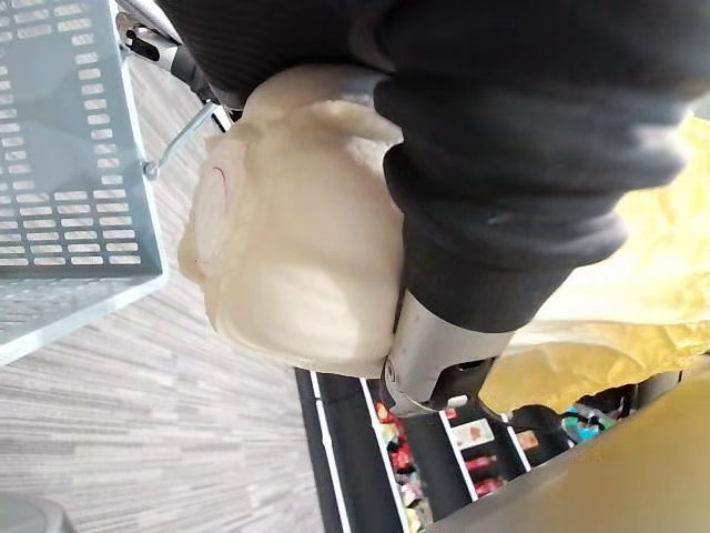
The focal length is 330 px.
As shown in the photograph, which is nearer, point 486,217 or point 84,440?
point 486,217

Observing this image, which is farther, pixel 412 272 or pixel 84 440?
pixel 84 440

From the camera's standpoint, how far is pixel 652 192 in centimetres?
14.7

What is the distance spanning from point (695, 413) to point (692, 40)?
0.183 metres

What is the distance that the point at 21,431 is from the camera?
63.8 centimetres

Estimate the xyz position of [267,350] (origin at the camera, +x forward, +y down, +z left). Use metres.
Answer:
(0.107, 0.024, 0.031)

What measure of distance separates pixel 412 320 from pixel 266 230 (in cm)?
4.9

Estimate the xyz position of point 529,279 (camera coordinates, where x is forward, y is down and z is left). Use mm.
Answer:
(75, 1, -37)

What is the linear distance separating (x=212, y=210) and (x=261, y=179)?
2.5cm

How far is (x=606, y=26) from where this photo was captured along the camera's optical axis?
4.4 cm

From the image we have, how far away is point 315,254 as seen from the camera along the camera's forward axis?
98 mm

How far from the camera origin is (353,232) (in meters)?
0.095

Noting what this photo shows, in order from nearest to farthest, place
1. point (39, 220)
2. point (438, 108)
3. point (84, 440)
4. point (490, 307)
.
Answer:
1. point (438, 108)
2. point (490, 307)
3. point (39, 220)
4. point (84, 440)

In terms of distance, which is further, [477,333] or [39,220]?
[39,220]

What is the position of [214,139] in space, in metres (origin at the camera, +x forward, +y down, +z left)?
(0.106, -0.044, 0.048)

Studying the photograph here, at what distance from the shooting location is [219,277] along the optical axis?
0.107 metres

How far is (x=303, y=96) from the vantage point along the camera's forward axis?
0.291 feet

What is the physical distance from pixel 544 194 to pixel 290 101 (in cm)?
6.8

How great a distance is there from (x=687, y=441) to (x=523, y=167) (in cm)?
17.0

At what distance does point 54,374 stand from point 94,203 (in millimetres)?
653

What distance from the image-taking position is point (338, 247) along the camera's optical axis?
0.097m

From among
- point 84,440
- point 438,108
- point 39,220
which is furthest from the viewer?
point 84,440

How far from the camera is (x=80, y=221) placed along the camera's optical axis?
12.36 inches
